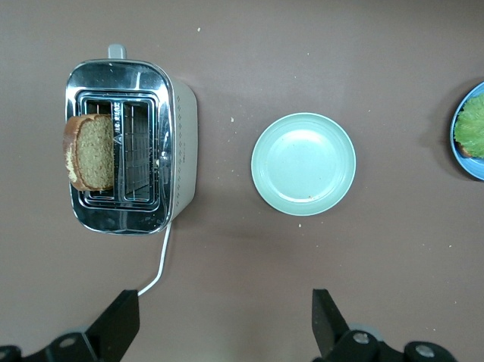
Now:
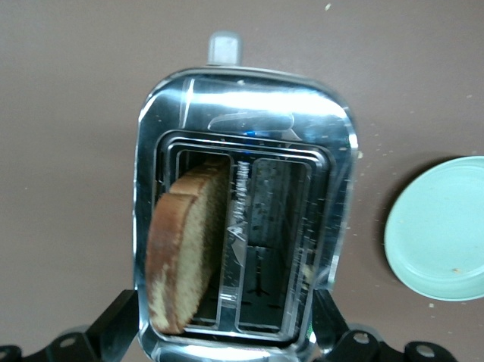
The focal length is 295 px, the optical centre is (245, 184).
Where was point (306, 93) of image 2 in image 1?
[140, 67]
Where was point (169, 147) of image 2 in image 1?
[81, 98]
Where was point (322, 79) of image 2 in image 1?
[202, 73]
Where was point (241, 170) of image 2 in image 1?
[116, 106]
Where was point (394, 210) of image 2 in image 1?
[255, 153]
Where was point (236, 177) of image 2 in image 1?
[114, 111]
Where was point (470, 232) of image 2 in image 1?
[313, 168]
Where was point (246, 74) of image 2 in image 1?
[113, 61]
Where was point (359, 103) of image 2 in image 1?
[227, 86]
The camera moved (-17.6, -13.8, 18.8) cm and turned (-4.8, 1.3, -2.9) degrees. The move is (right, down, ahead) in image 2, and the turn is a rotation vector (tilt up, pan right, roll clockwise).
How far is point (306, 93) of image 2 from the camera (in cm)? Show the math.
Match in image 1: (140, 67)
Lens distortion: small
Corrected for the turn = (140, 67) rotated by (4.8, -1.3, 2.9) degrees = (135, 31)
Parallax in x = 135 - 306 = -171 px
Pixels from centre = 135 - 245 = -110 px
Depth = (focal length * move right - pixels from centre * move ahead) / parallax = (295 * (-17.6) - (-110) * 18.8) / (-171) = (-5192 - (-2068)) / (-171) = -3124 / (-171) = 18.3 cm
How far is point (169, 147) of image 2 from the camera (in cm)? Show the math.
Match in image 1: (81, 98)
Lens distortion: small
Corrected for the turn = (81, 98) rotated by (4.8, -1.3, 2.9) degrees = (72, 60)
Parallax in x = 72 - 169 = -97 px
Pixels from centre = 72 - 245 = -173 px
Depth = (focal length * move right - pixels from centre * move ahead) / parallax = (295 * (-17.6) - (-173) * 18.8) / (-97) = (-5192 - (-3252.4)) / (-97) = -1939.6 / (-97) = 20.0 cm
